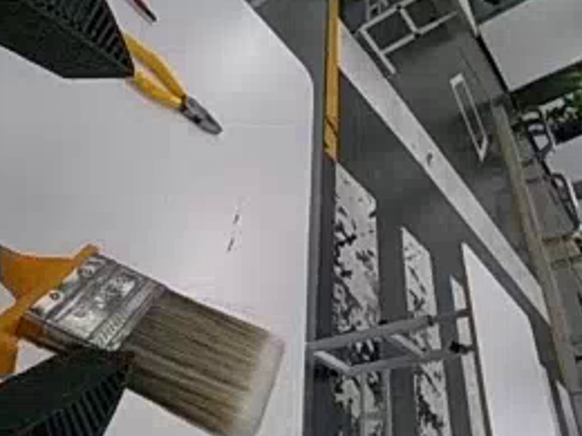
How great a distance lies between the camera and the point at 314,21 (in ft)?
10.03

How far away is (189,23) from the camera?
2.037 ft

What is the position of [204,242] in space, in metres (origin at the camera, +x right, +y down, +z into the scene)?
(-0.090, 0.026, 0.516)

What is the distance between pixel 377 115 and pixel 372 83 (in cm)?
32.4

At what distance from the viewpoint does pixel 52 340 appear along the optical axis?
0.587 ft

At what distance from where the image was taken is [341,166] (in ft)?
8.49

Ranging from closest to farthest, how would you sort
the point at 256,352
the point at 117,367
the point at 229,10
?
the point at 117,367
the point at 256,352
the point at 229,10

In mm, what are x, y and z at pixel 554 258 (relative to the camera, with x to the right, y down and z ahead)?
(3743, 573, 6740)

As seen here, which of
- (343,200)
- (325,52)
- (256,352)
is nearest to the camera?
(256,352)

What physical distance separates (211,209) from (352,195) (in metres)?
2.09

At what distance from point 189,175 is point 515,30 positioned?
27.530 ft

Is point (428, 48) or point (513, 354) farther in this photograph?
point (428, 48)

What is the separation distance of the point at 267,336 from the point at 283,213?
444 mm

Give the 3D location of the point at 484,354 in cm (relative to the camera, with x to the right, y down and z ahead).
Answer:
(46.5, 32.8, 114.9)

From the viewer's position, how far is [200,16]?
0.65 meters

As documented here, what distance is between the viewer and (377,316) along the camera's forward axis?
2360 millimetres

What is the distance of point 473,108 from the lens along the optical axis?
6346mm

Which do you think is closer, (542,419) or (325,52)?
(542,419)

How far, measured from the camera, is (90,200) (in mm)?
422

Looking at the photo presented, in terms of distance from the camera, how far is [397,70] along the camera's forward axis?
163.70 inches

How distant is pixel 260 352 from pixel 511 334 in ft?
4.56

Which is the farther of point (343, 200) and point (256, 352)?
point (343, 200)

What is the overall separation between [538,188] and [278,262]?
8.00 metres
